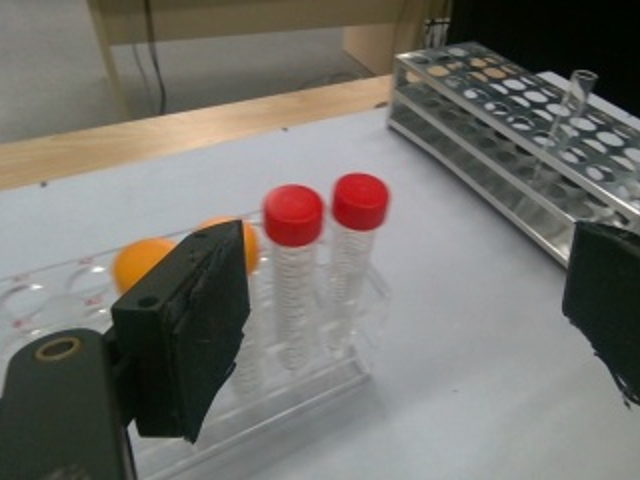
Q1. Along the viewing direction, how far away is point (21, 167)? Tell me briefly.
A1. 0.391 meters from the camera.

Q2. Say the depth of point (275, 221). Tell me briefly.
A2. Close to 0.143 meters.

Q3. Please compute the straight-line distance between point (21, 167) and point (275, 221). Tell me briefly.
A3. Just about 0.347 meters.

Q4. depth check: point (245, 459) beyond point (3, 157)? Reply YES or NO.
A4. NO

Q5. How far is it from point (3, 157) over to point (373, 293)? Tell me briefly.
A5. 0.373 meters or so.

